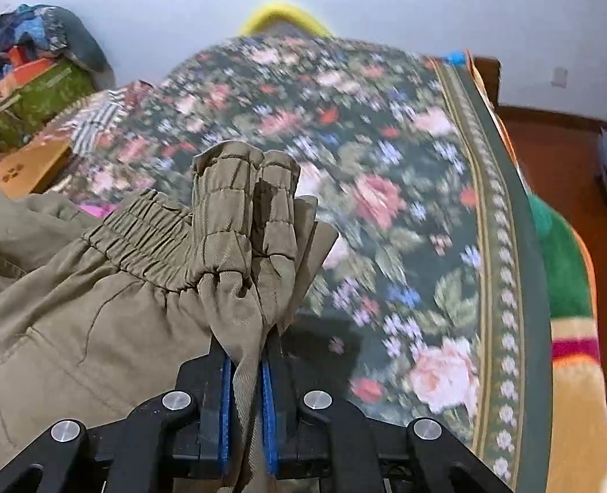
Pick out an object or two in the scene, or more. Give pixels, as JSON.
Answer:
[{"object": "elastic waistband", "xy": [146, 232]}]

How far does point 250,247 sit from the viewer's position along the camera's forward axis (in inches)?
4.57

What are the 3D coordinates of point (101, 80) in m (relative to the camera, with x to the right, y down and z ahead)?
(-1.024, -0.895, 1.498)

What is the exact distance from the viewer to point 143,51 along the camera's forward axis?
138.4 centimetres

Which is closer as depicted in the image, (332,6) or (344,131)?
(344,131)

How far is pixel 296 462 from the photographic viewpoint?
65mm

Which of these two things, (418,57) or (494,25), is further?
(494,25)

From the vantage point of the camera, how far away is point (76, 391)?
0.122 m

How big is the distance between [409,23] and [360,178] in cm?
126.3

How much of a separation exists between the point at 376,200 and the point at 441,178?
0.239ft

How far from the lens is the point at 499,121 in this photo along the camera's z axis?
0.461 m

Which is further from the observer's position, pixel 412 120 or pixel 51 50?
pixel 51 50

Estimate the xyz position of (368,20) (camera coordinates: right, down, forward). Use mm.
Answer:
(302, -902, 1215)

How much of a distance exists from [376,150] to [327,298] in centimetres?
16.7

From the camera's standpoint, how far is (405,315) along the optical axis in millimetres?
262

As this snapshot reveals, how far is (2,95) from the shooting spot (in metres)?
1.101

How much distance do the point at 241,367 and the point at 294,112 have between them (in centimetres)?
43.3

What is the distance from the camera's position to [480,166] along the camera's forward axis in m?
0.323
